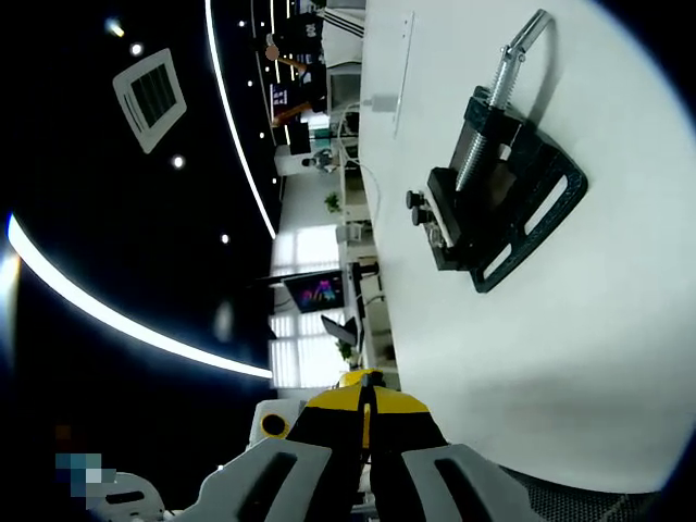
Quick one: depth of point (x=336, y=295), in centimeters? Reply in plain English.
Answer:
That's 102.1cm.
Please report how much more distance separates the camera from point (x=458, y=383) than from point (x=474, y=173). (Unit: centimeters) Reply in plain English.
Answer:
Roughly 11.4cm farther from the camera.
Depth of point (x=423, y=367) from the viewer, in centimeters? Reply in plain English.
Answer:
Looks like 40.2cm.
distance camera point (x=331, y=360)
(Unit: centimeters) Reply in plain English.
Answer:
413.0cm from the camera.
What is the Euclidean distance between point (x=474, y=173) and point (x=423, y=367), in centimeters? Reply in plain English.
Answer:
About 36.1cm, straight-line.
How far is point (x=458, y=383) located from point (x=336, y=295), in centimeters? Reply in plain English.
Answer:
Approximately 79.9cm.
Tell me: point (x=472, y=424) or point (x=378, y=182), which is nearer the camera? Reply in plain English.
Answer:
Point (x=472, y=424) is closer.
